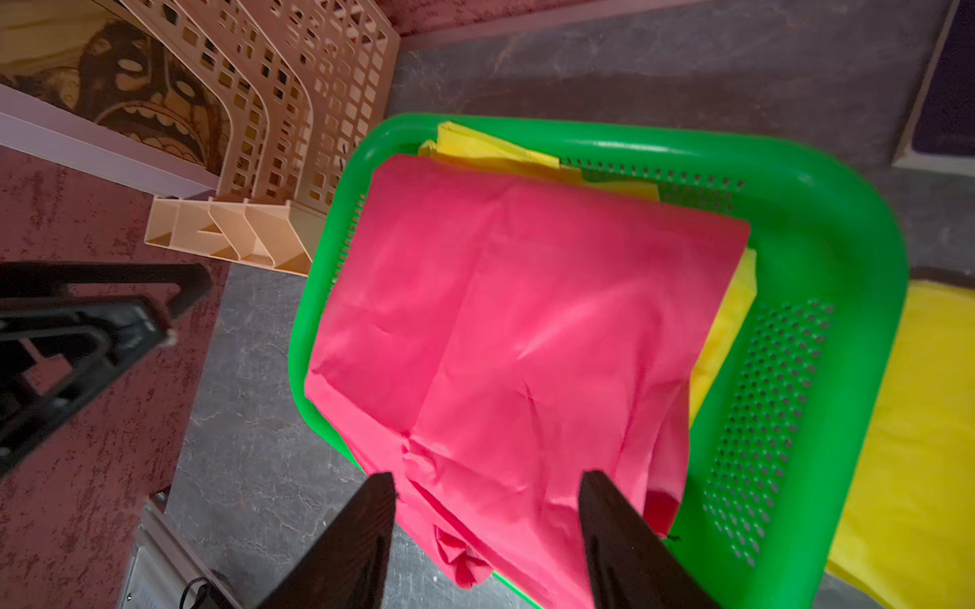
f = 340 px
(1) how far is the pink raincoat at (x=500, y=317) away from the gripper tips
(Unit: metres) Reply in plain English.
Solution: Straight-line range from the fingertips to the pink raincoat at (x=500, y=317): 0.128 m.
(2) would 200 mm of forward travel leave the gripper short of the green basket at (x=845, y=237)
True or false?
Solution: false
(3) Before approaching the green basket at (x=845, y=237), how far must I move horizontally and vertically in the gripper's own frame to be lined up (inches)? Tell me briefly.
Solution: Shift 6.8 in right and 1.6 in up.
